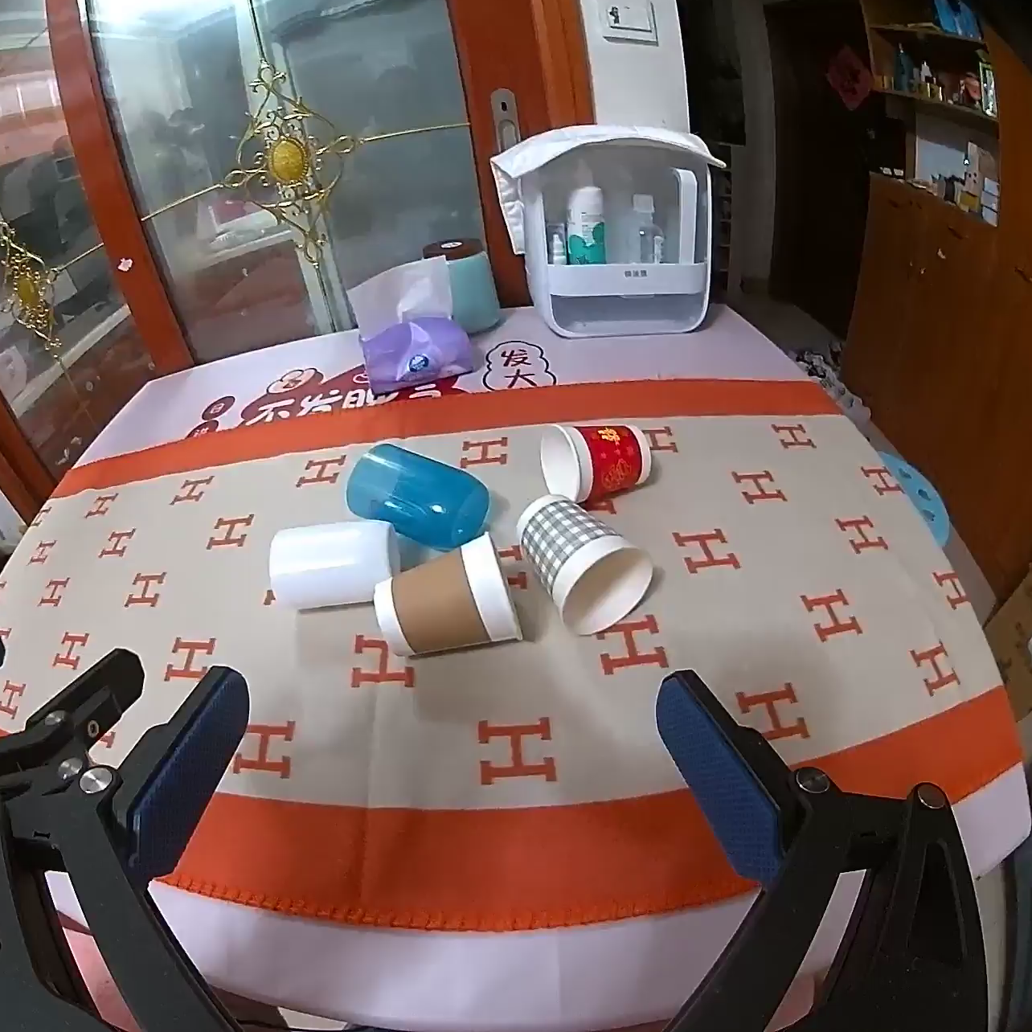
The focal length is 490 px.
Query: which is deeper the white cup at column 325, row 565 or the brown paper cup at column 455, row 602
Reply in plain English.
Result: That would be the white cup.
Query: Tell me the width of the brown paper cup at column 455, row 602 in the real world. Measure in cm. Reply in plain English.
Result: It's about 6.1 centimeters across.
Query: Length of the purple tissue pack (cm)? Reply in plain English.
Result: Around 13.6 centimeters long.
